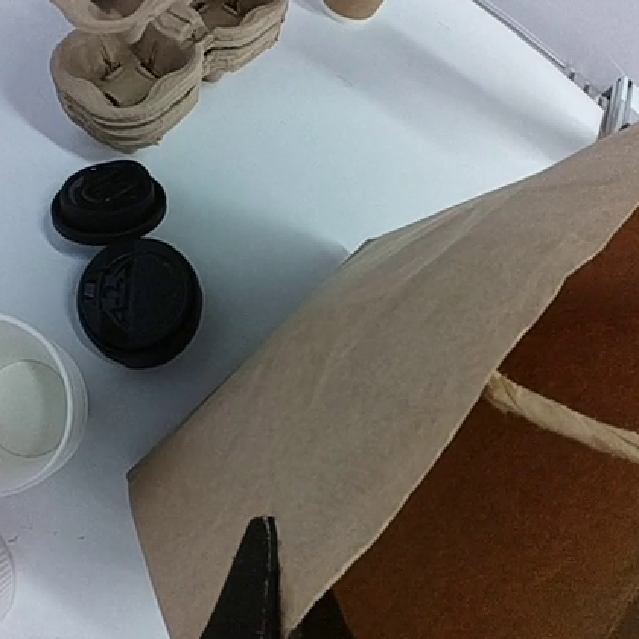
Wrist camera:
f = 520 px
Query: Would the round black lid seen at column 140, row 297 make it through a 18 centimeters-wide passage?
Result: Yes.
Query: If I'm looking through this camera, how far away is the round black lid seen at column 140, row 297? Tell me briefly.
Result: About 34.9 centimeters from the camera.
